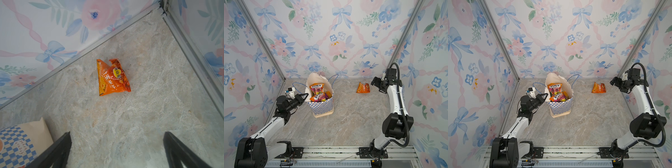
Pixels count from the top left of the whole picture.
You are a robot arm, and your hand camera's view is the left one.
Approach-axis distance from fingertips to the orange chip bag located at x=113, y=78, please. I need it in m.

Approx. 0.207 m.

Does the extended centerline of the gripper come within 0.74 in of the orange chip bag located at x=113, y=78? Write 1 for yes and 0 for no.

0

